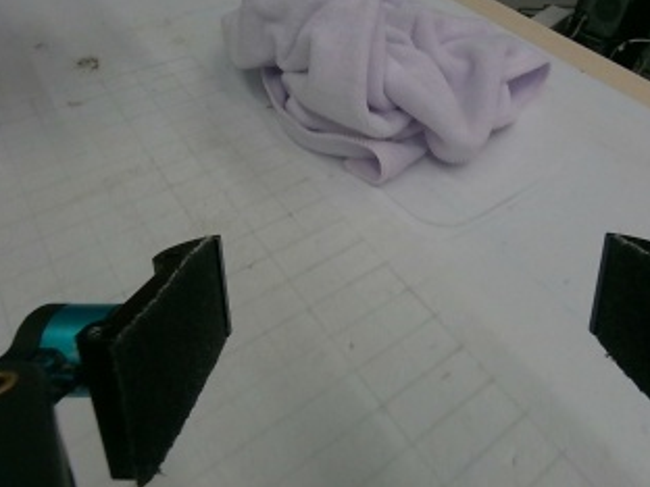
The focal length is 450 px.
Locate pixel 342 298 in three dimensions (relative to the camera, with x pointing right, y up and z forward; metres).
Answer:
(0.009, -0.027, 0.223)

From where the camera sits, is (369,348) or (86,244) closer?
(369,348)

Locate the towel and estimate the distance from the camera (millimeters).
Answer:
(390,75), 256 millimeters

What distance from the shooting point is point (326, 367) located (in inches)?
7.91

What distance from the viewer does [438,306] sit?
0.718ft

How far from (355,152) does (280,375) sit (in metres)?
0.141

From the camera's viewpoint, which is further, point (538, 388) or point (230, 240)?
point (230, 240)

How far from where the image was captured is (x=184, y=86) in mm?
344

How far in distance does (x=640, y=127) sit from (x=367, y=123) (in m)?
0.214

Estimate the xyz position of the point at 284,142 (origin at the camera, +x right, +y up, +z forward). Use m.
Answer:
(-0.026, 0.066, 0.300)

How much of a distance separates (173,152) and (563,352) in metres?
0.251

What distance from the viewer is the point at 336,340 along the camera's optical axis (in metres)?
0.209

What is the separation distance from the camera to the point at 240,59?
302 mm

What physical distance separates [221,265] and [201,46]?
0.331 m

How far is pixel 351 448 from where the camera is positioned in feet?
0.587

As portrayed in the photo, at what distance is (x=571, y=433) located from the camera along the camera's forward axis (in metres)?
0.179

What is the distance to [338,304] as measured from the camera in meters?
0.221
